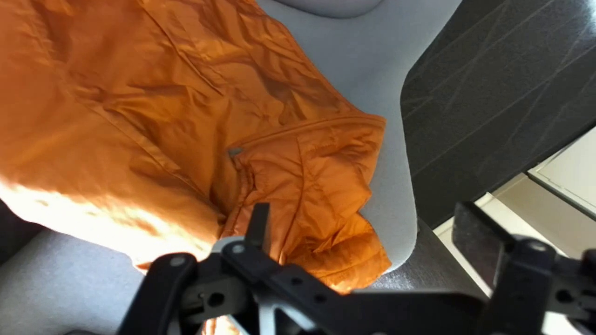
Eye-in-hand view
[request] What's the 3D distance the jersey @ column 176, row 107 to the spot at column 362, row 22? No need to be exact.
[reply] ~503mm
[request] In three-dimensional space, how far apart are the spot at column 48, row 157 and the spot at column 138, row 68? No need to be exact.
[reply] ~164mm
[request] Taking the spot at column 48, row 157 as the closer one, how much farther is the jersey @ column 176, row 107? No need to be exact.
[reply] ~98mm
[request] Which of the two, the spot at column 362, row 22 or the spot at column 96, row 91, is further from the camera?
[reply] the spot at column 362, row 22
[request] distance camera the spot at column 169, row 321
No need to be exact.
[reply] ~83mm
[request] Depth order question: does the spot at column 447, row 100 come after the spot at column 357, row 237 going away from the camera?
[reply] yep
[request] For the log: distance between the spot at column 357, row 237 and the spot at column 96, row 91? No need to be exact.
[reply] ~319mm
